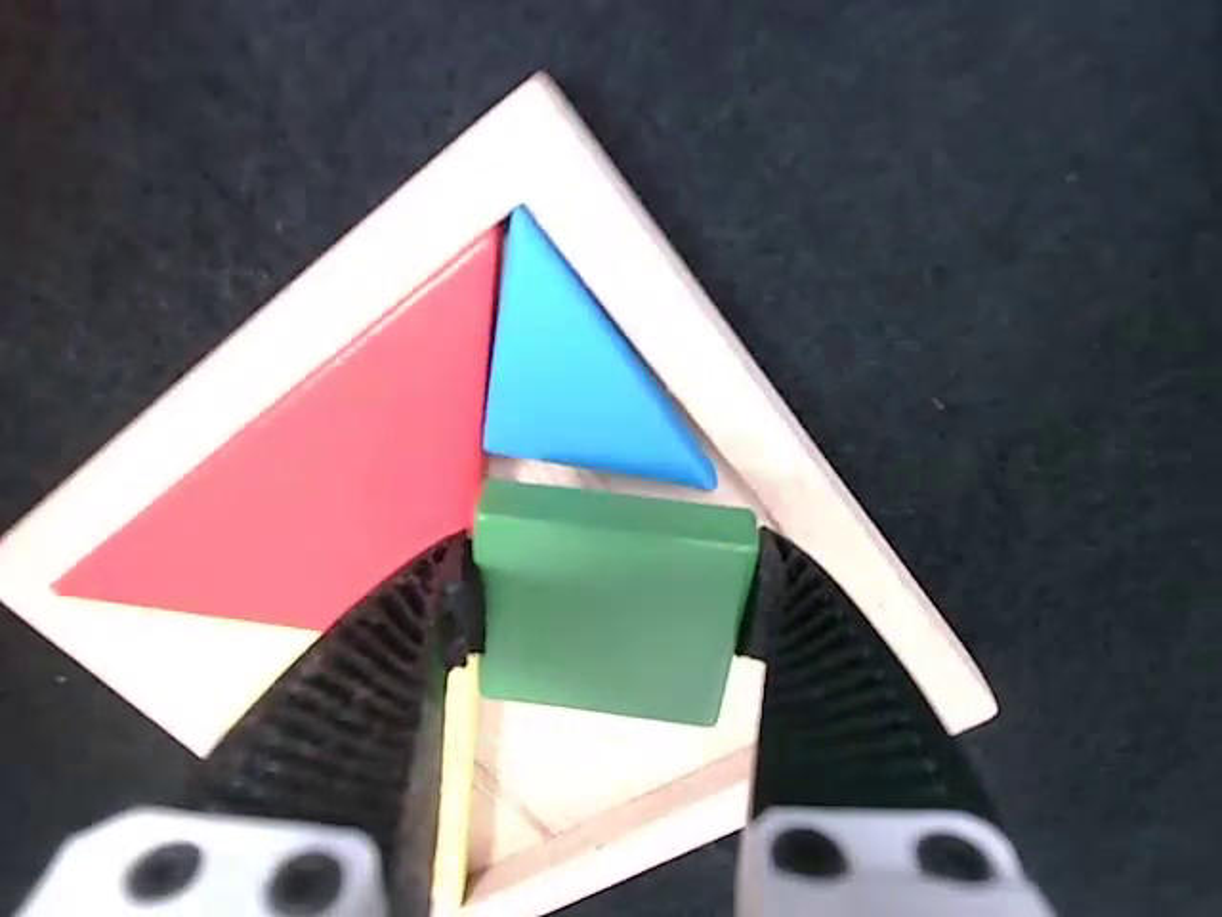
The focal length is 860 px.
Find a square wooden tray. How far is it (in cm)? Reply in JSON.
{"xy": [793, 447], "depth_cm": 13.4}
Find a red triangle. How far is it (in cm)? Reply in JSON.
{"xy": [327, 497], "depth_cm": 14.2}
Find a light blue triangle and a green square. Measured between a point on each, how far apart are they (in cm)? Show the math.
Light blue triangle: at (573, 383), depth ≈ 12.8 cm
Green square: at (606, 602), depth ≈ 12.3 cm
Gap in the image plane ≈ 3.2 cm
Depth gap = 12.8 - 12.3 = 0.5 cm
Straight-line distance = √(gap in the image plane² + depth gap²) = √(3.2² + 0.5²) = 3.2 cm
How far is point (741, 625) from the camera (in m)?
0.125
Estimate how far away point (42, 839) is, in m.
0.190
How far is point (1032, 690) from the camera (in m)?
0.158
